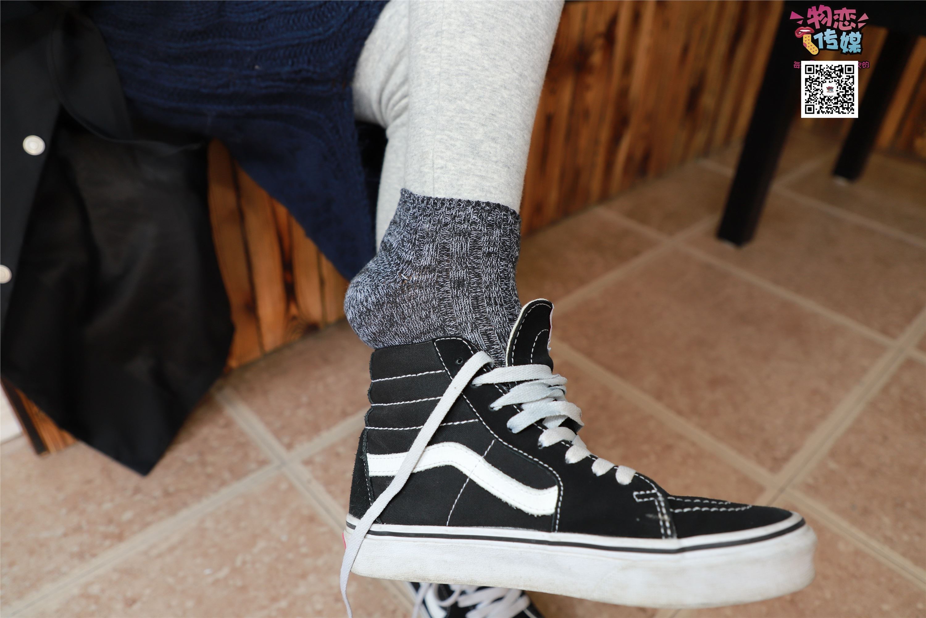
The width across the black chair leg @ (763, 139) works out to 4.5 centimeters.
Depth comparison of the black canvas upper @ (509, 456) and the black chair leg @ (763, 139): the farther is the black chair leg.
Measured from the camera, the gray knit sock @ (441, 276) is 47.7 centimeters away.
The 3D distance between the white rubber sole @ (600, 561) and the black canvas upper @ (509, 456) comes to 7.6 centimeters.
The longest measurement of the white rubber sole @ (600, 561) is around 24.5 centimeters.
